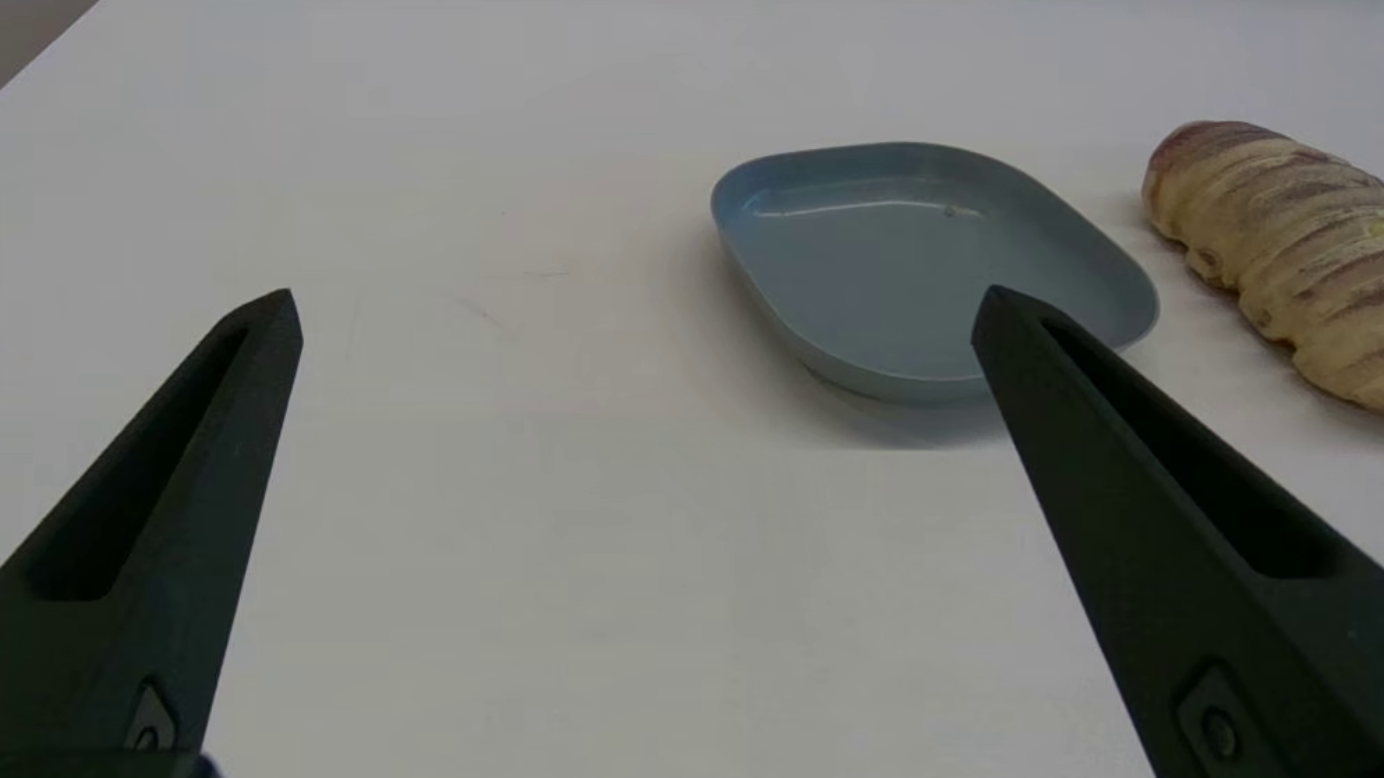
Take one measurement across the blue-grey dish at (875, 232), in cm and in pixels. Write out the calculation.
Physical size ≈ 12.5 cm
Edge pixels: (753, 290), (1119, 249)
Size in the image = sqrt((1119 - 753)^2 + (290 - 249)^2) = 368 px
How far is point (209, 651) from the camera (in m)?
0.083
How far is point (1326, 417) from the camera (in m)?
0.282
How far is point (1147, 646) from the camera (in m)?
0.084
